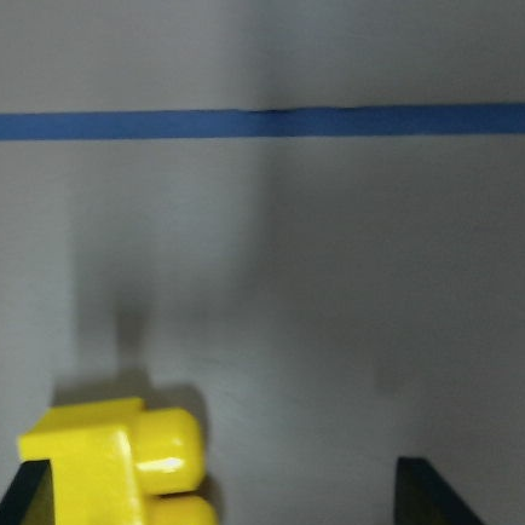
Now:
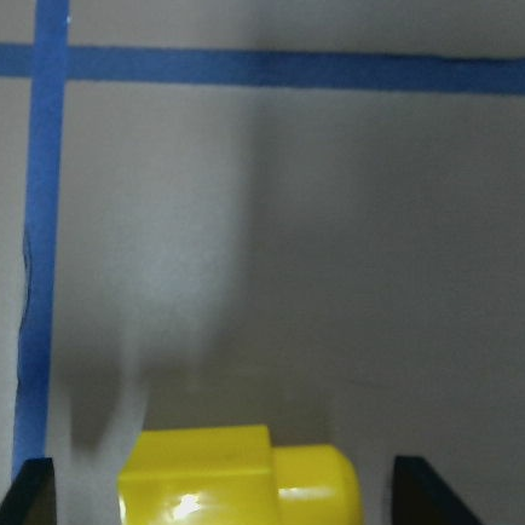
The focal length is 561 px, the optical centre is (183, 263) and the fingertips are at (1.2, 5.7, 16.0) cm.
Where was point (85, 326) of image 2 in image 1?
[1, 329]
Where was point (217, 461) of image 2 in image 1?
[93, 426]
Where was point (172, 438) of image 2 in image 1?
[67, 413]
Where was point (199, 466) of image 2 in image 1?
[78, 430]
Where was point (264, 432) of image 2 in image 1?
[137, 403]
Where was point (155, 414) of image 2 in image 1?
[58, 395]
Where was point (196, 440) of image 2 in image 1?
[84, 413]
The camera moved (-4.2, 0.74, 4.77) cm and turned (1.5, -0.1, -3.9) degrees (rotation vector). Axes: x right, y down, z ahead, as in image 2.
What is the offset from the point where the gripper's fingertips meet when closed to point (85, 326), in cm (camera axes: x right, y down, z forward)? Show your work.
Match in image 1: (1, 329)
Lens distortion: small
With the camera's turn undone = (1, 329) rotated by (-1.5, 0.1, 3.9) degrees = (-3, 331)
Parallax in x = -3 - 85 = -88 px
Pixels from centre = -3 - 183 = -186 px
Depth = (focal length * move right - pixels from centre * move ahead) / parallax = (561 * (-4.2) - (-186) * 4.77) / (-88) = (-2356.2 - (-887.22)) / (-88) = -1468.98 / (-88) = 16.7 cm
Right of the camera = (x - centre x) * depth / focal length = (85 - 183) * 16.7 / 561 = -2.9 cm
Down from the camera = (y - centre y) * depth / focal length = (326 - 263) * 16.7 / 561 = 1.9 cm
From the fingertips = (right, down, depth) - fingertips = (-2.9, 1.9, 16.7) - (1.2, 5.7, 16.0) = (-4.1, -3.8, 0.7) cm
Would closing now pinch that exact spot? no
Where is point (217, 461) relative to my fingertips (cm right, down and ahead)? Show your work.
Match in image 1: (93, 426)
Lens distortion: small
With the camera's turn undone = (93, 426) rotated by (-1.5, 0.1, 3.9) degrees = (82, 435)
Parallax in x = 82 - 217 = -135 px
Pixels from centre = 82 - 183 = -101 px
Depth = (focal length * move right - pixels from centre * move ahead) / parallax = (561 * (-4.2) - (-101) * 4.77) / (-135) = (-2356.2 - (-481.77)) / (-135) = -1874.43 / (-135) = 13.9 cm
Right of the camera = (x - centre x) * depth / focal length = (217 - 183) * 13.9 / 561 = 0.8 cm
Down from the camera = (y - centre y) * depth / focal length = (461 - 263) * 13.9 / 561 = 4.9 cm
From the fingertips = (right, down, depth) - fingertips = (0.8, 4.9, 13.9) - (1.2, 5.7, 16.0) = (-0.4, -0.8, -2.1) cm
Would closing now pinch that exact spot? maybe
